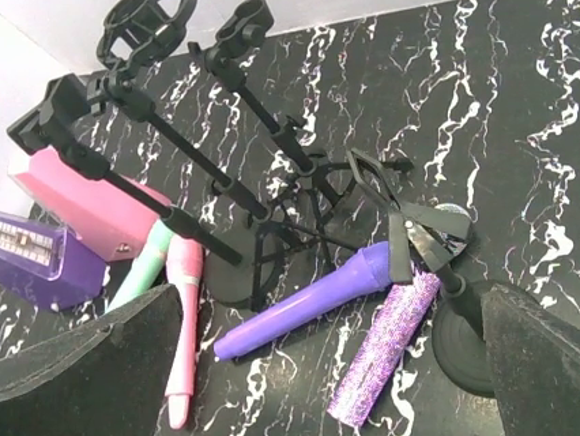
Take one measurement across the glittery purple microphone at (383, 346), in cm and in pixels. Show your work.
Real size ≈ 3.7 cm
Opposite edges: (366, 336), (401, 356)
Size in pixels = √((401 - 366)² + (356 - 336)²) = 40 px
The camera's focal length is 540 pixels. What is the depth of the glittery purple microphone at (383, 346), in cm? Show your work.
Depth = focal length × real size / size in pixels = 540 × 3.7 / 40 = 50.0 cm
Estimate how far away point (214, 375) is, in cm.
61.8
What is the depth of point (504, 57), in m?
0.638
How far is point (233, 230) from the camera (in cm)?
69.5
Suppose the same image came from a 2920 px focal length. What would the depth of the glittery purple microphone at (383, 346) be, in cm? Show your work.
Depth = focal length × real size / size in pixels = 2920 × 3.7 / 40 = 270.1 cm
